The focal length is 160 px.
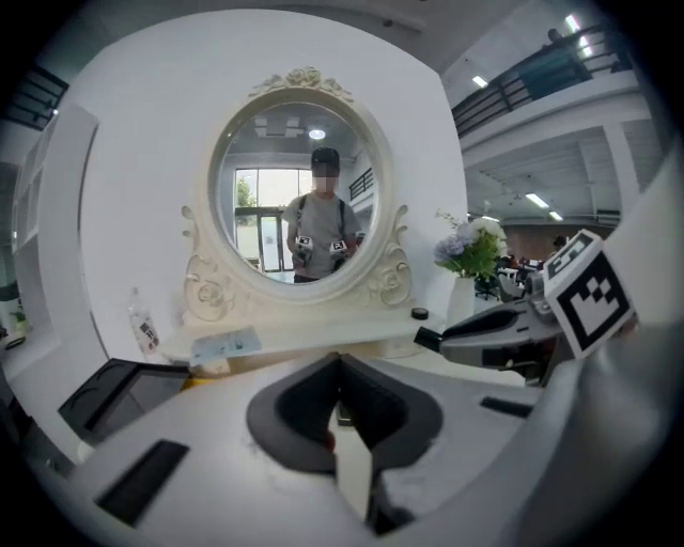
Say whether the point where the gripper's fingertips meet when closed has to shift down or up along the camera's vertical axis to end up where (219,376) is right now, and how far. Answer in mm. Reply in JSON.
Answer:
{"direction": "down", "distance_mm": 182}

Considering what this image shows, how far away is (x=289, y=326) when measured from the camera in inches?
15.71

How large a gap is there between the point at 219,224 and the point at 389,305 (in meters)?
0.527

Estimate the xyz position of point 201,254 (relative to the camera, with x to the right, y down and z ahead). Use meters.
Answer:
(-0.345, -0.045, 0.329)

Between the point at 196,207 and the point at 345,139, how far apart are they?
458 millimetres

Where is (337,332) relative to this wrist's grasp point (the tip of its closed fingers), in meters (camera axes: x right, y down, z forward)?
(-0.014, 0.089, 0.257)

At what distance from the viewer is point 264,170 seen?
0.377 meters

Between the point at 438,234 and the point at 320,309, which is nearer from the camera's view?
the point at 320,309

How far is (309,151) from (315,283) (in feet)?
1.259

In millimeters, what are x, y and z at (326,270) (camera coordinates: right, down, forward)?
(-37, -5, 447)

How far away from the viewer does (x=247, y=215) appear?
38.3 centimetres

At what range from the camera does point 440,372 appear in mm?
319

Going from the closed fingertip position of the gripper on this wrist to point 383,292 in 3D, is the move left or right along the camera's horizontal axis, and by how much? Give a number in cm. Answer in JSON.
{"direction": "right", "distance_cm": 12.1}

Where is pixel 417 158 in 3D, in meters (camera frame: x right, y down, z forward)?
(0.263, -0.388, 0.449)

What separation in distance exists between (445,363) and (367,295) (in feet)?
0.941

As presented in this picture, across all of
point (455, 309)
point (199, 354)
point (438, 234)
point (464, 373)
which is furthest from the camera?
point (438, 234)

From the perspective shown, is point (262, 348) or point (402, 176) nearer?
point (262, 348)

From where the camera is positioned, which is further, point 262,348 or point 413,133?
point 413,133

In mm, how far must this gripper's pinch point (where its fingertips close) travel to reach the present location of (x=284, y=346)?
254

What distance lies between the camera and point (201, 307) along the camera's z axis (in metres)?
0.344

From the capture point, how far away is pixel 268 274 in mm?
415

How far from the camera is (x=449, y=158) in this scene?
0.503 meters

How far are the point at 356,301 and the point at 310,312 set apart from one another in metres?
0.134

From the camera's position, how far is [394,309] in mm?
489

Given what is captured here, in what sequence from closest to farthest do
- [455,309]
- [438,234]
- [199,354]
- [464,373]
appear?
[199,354], [464,373], [455,309], [438,234]

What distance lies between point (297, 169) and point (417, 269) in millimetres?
492

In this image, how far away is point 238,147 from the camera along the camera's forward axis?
0.339 metres
